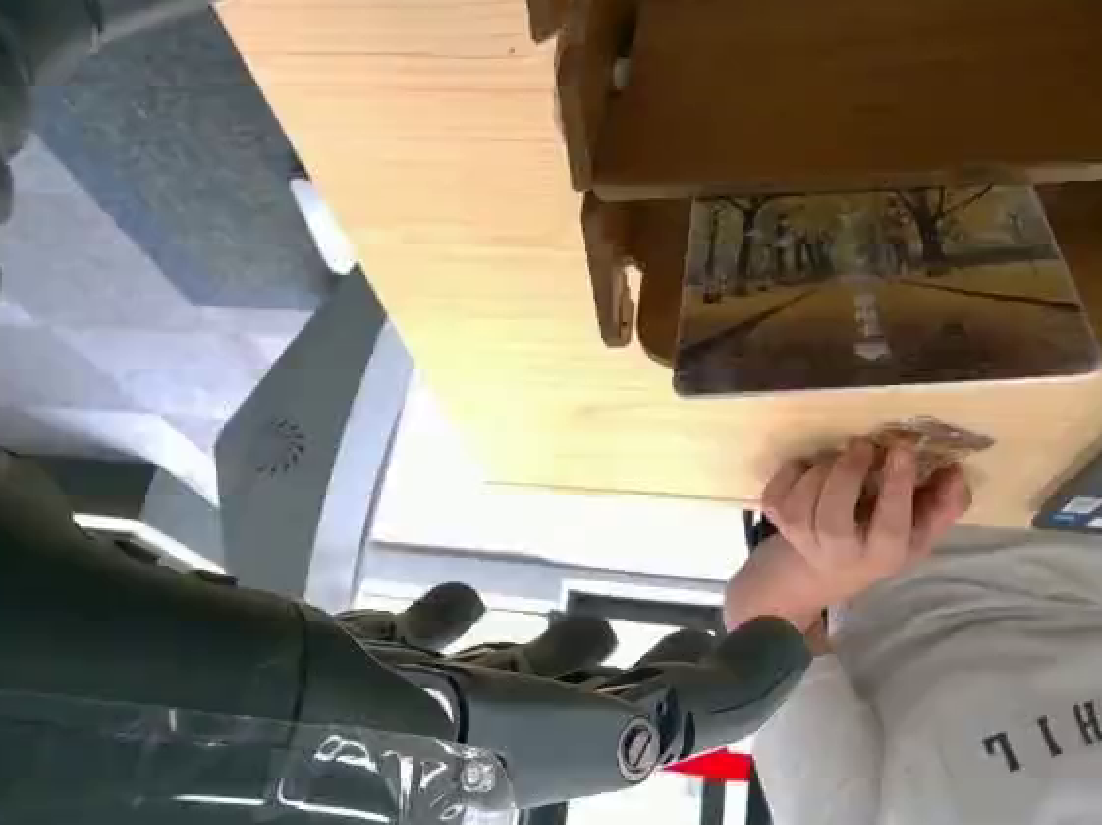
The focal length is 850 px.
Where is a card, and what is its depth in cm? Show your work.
Position in the image: (881, 285)
Endpoints: (680, 298), (1071, 277)
Size in the image = √((1071 − 680)² + (298 − 277)²) = 392 px
Physical size ≈ 5.4 cm
Depth = focal length × physical size / size in the image = 850 × 5.4 / 392 = 11.7 cm
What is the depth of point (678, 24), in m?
0.17
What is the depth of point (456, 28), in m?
0.27
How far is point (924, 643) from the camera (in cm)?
76.5
